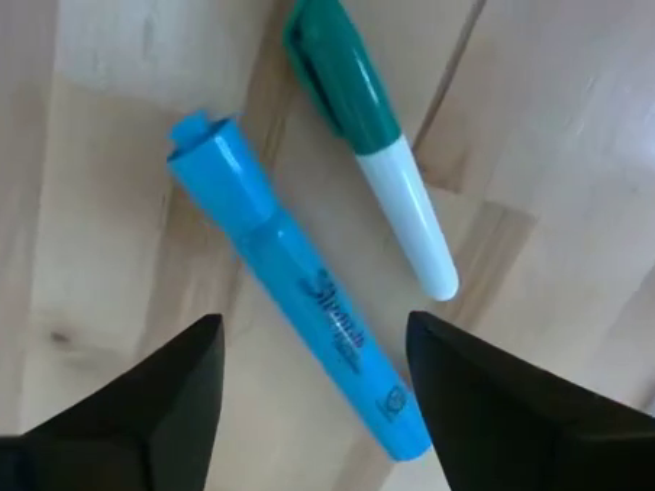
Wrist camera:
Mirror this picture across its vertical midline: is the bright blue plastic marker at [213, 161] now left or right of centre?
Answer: right
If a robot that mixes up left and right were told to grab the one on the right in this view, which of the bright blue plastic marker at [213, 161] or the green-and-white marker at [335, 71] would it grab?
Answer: the bright blue plastic marker
